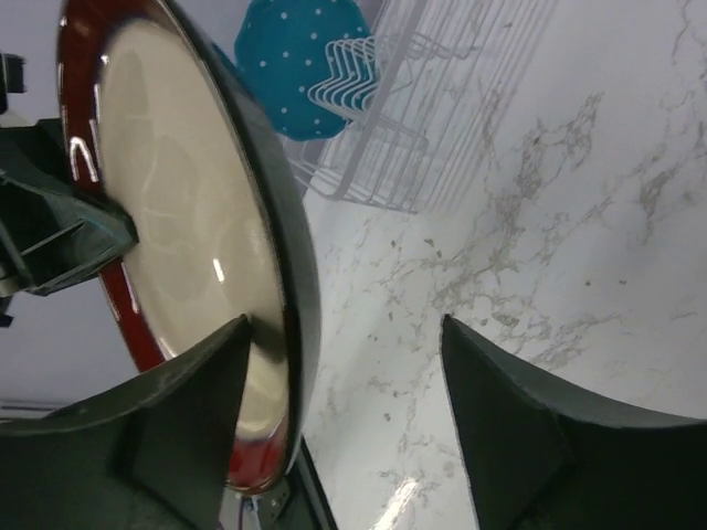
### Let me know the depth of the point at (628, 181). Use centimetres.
29.2

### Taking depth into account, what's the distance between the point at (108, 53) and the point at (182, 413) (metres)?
0.157

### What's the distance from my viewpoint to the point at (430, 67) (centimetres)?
52.1

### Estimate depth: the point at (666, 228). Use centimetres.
26.6

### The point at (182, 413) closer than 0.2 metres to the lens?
yes

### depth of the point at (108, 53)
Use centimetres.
17.1

